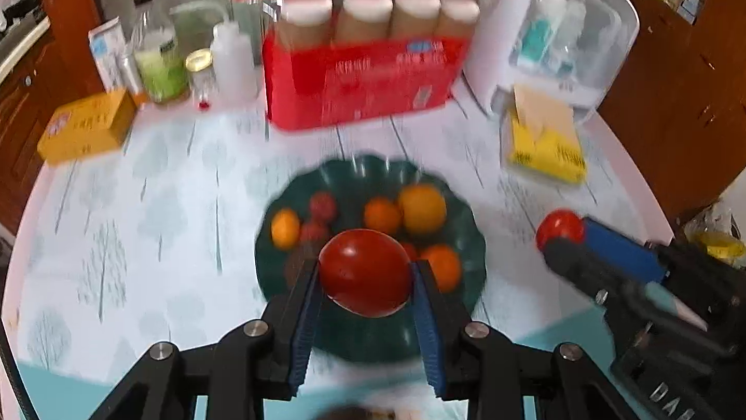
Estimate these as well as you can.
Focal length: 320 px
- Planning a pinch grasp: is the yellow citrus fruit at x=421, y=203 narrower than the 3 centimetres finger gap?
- no
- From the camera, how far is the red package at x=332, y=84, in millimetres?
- 368 millimetres
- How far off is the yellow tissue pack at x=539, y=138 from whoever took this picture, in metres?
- 0.390 metres
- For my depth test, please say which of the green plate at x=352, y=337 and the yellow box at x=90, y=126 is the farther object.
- the yellow box
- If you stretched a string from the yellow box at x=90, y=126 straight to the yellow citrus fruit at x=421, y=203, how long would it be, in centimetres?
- 48.9 centimetres
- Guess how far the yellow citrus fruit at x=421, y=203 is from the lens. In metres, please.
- 0.327 metres
